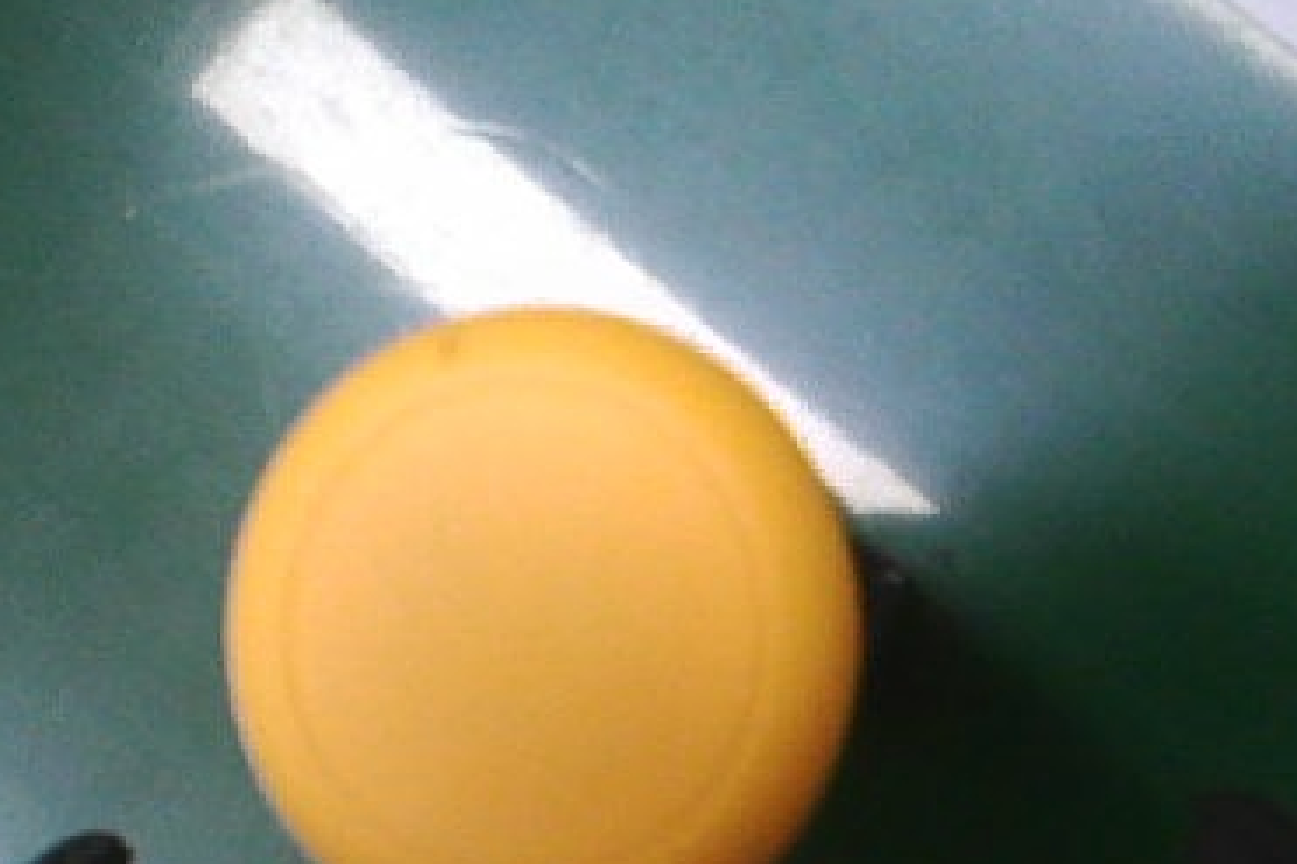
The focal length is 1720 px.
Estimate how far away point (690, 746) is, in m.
0.098
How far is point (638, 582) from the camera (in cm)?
9.9
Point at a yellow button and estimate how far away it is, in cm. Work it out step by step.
Position in the image: (543, 627)
Opposite edges: (228, 638), (858, 638)
Size in the image = 858 - 228 = 630 px
Physical size ~ 3.8 cm
Depth = focal length * physical size / size in the image = 1720 * 3.8 / 630 = 10.4 cm
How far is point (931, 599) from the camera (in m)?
0.171
